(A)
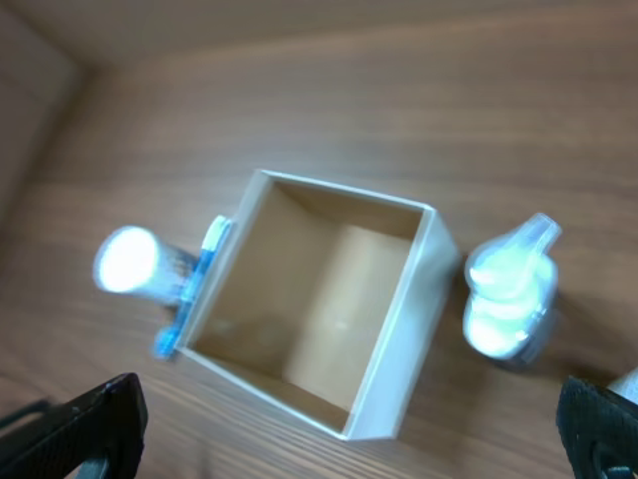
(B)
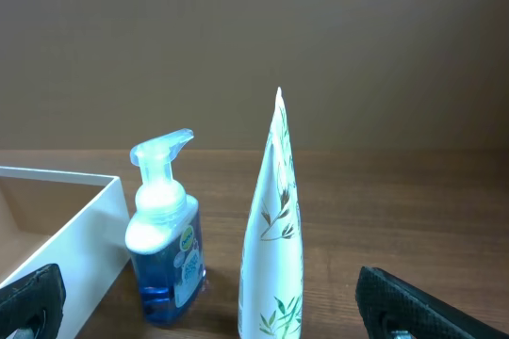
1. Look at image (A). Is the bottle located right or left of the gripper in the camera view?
Right.
